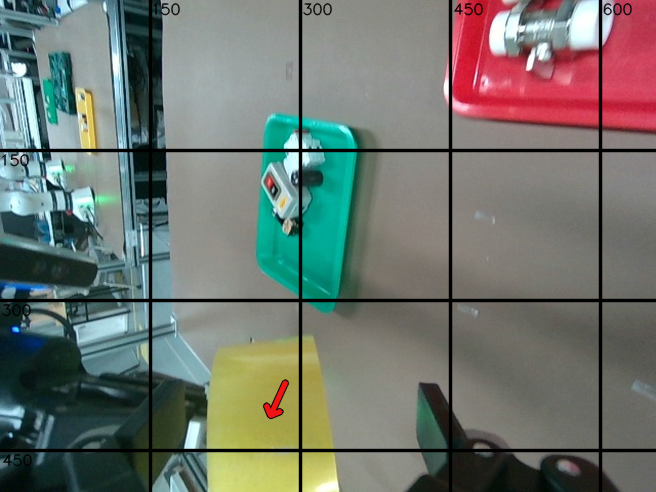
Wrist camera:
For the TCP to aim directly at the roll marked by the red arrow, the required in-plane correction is 15 mm to the left and 11 mm down.
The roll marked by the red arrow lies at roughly 167 mm from the camera.
